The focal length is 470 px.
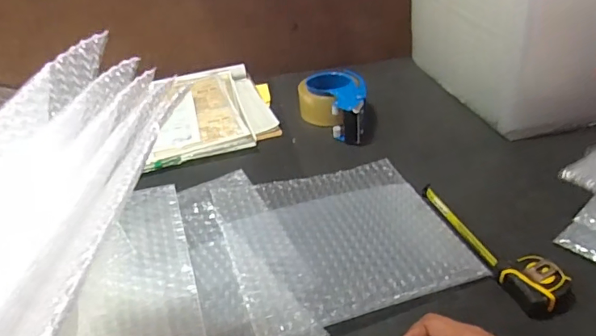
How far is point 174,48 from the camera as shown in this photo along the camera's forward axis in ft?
2.982

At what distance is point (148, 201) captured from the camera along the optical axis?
57.7 cm

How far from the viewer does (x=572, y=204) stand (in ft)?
1.721

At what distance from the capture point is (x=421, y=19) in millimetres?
865

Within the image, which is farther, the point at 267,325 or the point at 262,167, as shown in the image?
the point at 262,167

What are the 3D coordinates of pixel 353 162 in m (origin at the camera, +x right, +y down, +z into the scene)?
(0.081, -0.008, 0.684)

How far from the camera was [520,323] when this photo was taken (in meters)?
0.454

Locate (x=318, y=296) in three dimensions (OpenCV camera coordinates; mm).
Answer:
(20, 122, 455)

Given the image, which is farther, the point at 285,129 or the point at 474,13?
the point at 285,129

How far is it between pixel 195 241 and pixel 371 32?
616 mm

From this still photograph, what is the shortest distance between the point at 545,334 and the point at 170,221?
40.6 centimetres

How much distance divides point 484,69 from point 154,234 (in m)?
0.512

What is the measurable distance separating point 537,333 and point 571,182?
0.613ft

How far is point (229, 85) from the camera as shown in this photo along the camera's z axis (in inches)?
34.27

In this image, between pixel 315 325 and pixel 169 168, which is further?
pixel 169 168

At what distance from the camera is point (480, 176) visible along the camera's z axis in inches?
24.93

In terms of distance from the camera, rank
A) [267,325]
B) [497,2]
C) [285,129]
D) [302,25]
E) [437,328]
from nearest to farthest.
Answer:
[437,328] → [267,325] → [497,2] → [285,129] → [302,25]

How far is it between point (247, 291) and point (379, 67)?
58.3 centimetres

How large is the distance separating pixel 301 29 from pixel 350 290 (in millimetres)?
629

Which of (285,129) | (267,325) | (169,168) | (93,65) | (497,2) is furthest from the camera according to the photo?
(285,129)

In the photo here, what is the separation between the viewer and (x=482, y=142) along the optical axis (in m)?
0.692

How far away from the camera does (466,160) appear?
666mm

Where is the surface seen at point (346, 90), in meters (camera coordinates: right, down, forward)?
(0.077, -0.123, 0.744)
